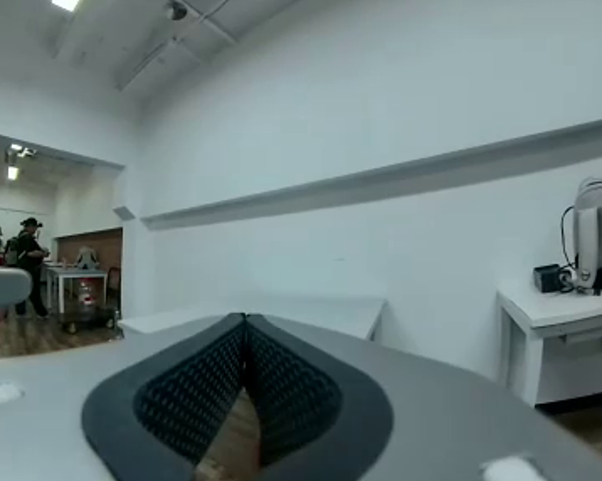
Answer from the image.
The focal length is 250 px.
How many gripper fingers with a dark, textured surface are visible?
Two
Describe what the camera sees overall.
A gripper with dark, textured fingers fills the bottom of the view, in front of a large white wall with a long ledge. White tables stand near the wall, and the one on the right holds some equipment. On the left, an opening leads to another area where a person in dark clothes stands by a table.
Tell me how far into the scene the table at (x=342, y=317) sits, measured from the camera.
Around 1.13 meters
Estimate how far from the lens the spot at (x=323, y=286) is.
Around 1.62 meters
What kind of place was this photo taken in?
It is an indoor room with plain white walls and an opening into another area.
